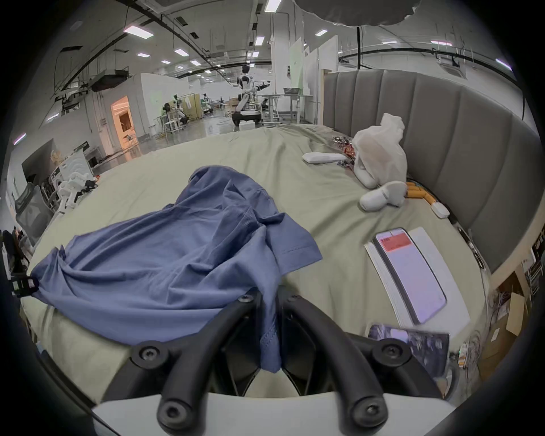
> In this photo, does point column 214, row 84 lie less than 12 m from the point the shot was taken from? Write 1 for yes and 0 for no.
1
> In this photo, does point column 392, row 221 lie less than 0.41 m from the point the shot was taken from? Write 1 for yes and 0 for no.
1
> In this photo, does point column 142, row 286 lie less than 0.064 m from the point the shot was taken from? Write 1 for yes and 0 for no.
0
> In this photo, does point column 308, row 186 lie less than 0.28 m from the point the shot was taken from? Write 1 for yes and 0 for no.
0
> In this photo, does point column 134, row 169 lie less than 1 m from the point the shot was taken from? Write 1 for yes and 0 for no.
1
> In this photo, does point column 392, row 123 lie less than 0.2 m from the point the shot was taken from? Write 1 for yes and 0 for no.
0
